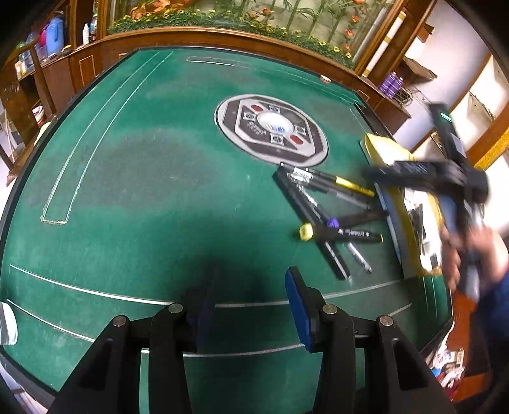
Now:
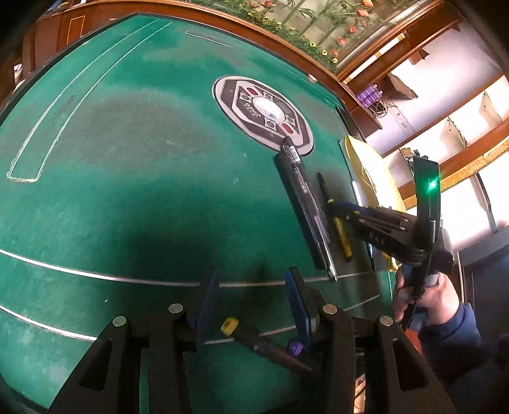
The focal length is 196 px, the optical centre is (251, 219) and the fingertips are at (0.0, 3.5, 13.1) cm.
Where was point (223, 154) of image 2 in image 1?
[226, 181]
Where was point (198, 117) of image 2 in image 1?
[201, 148]
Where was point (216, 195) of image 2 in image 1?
[219, 221]
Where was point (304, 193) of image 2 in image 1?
[312, 206]
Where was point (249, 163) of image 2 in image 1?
[253, 186]
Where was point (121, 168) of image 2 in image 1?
[133, 207]
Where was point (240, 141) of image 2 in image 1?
[243, 164]
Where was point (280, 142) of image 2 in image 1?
[288, 157]
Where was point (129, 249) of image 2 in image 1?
[143, 274]
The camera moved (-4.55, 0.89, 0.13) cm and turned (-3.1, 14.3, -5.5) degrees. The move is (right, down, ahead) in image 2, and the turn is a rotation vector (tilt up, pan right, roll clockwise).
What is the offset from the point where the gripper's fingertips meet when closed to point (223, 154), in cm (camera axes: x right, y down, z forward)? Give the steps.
Match in image 1: (226, 181)
Lens distortion: small
Corrected for the turn = (226, 181) rotated by (3.1, -14.3, 5.5) degrees = (178, 162)
Shift in x = 178 - 223 = -45 px
Pixels from centre = 178 - 251 = -73 px
Depth = (focal length * move right - pixels from centre * move ahead) / shift = (196 * (-4.55) - (-73) * 0.13) / (-45) = (-891.8 - (-9.49)) / (-45) = -882.31 / (-45) = 19.6 cm
Right of the camera ~ -2.9 cm
Down from the camera ~ -6.9 cm
From the fingertips = (right, down, depth) - fingertips = (-2.9, -6.9, 19.6) - (0.0, 3.5, 13.1) = (-2.9, -10.4, 6.5) cm
Between the fingers? no
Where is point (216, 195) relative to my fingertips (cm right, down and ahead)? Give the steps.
Match in image 1: (219, 221)
Lens distortion: small
Corrected for the turn = (219, 221) rotated by (3.1, -14.3, 5.5) degrees = (166, 204)
Shift in x = 166 - 216 = -50 px
Pixels from centre = 166 - 251 = -85 px
Depth = (focal length * move right - pixels from centre * move ahead) / shift = (196 * (-4.55) - (-85) * 0.13) / (-50) = (-891.8 - (-11.05)) / (-50) = -880.75 / (-50) = 17.6 cm
Right of the camera ~ -3.2 cm
Down from the camera ~ -2.3 cm
From the fingertips = (right, down, depth) - fingertips = (-3.2, -2.3, 17.6) - (0.0, 3.5, 13.1) = (-3.2, -5.8, 4.5) cm
Between the fingers? no
